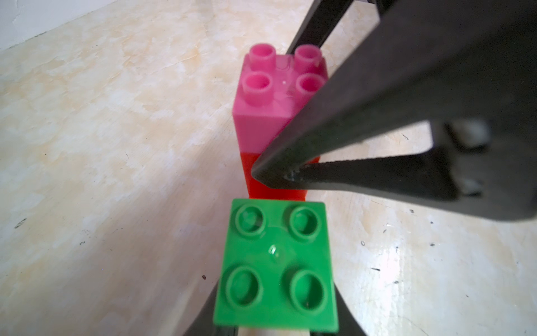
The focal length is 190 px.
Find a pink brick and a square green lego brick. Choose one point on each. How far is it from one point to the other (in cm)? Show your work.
Pink brick: at (280, 81), depth ≈ 6.3 cm
Square green lego brick: at (277, 282), depth ≈ 5.3 cm
Gap in the image plane ≈ 5.7 cm
Depth gap = 6.3 − 5.3 = 1.0 cm
Total distance = √(gap in the image plane² + depth gap²) = √(5.7² + 1.0²) = 5.8 cm
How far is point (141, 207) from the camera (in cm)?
15.8
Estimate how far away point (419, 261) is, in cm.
14.2
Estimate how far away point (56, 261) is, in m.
0.135
